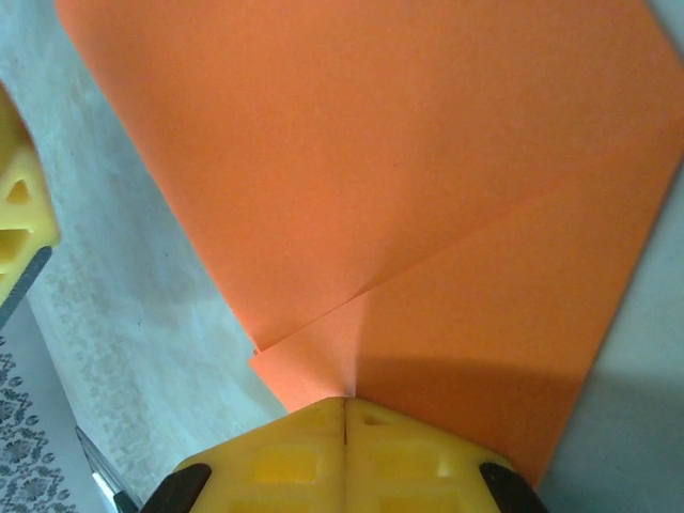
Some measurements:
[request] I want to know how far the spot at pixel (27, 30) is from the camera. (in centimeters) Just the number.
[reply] 17.8
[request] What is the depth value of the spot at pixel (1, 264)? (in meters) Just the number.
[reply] 0.091
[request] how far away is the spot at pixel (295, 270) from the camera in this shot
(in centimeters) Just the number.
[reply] 9.2
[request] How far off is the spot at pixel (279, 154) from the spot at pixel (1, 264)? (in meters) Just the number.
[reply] 0.066
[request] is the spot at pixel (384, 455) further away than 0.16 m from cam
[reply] No.
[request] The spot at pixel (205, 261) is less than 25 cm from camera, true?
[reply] Yes.
